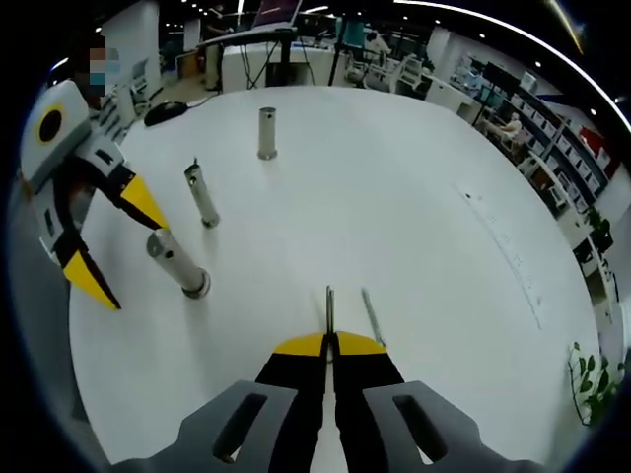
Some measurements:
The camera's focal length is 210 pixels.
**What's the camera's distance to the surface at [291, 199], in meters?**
~0.209 m.

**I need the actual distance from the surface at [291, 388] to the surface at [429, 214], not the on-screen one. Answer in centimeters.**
~24.0 cm.

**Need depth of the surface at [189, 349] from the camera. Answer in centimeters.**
~11.5 cm.

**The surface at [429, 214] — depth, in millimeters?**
~234 mm.

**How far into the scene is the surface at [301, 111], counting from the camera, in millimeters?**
~340 mm.

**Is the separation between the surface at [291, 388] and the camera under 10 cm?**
Yep.

